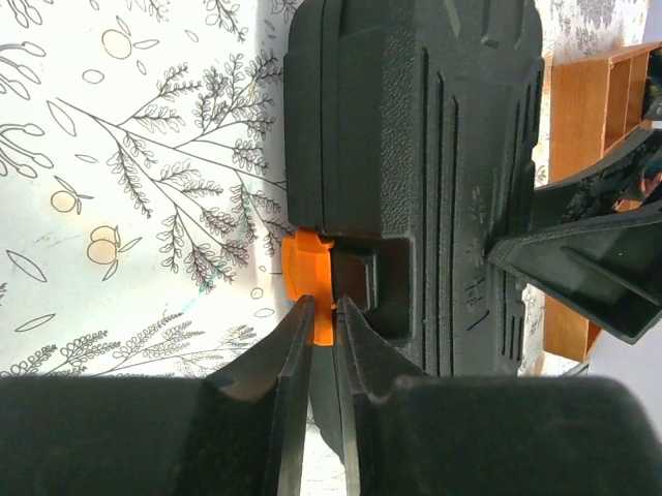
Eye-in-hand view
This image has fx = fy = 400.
Q1. From the camera, how far is the spot at pixel (364, 169) (metres)? Just the number.
A1. 0.145

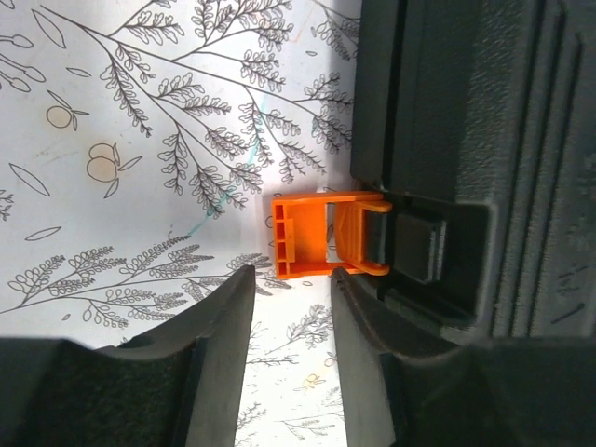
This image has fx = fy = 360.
Q2. From the camera, how far is the spot at pixel (491, 150) (metres)? Just the number.
A2. 0.111

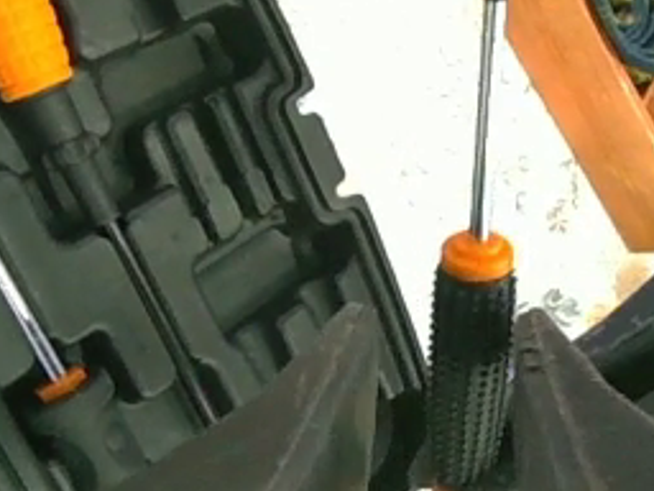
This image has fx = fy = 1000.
Q3. From the camera, how far is the spot at pixel (509, 210) (metres)? Just the number.
A3. 0.460

